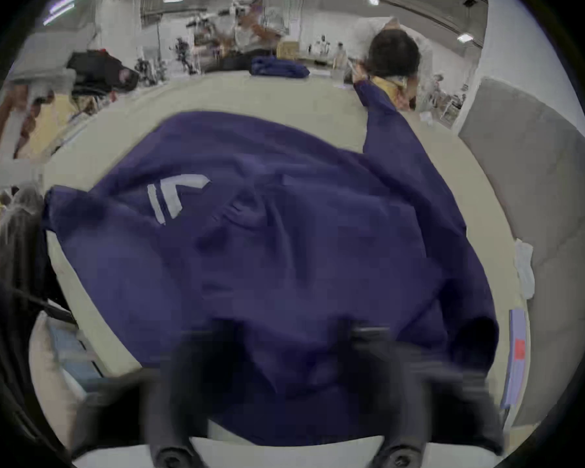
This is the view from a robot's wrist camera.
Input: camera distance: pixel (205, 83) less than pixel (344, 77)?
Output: yep
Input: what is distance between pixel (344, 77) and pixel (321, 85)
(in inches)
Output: As the crow flies, pixel (344, 77) to pixel (321, 85) is 12.3 in.
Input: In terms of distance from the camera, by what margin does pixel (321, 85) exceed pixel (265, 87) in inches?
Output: Taking pixel (265, 87) as the reference, pixel (321, 85) is farther away by 2.5 in.
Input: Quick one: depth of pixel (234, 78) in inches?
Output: The camera sees pixel (234, 78) at a depth of 17.1 in.
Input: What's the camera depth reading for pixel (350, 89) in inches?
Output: The depth of pixel (350, 89) is 18.4 in.
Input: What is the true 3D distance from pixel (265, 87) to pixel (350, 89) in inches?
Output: Measured in 3D, the distance from pixel (265, 87) to pixel (350, 89) is 11.4 in.
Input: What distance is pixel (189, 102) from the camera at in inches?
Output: Pixel (189, 102) lies at roughly 12.5 in from the camera.
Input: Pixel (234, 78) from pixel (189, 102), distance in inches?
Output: As the crow flies, pixel (234, 78) to pixel (189, 102) is 9.0 in.
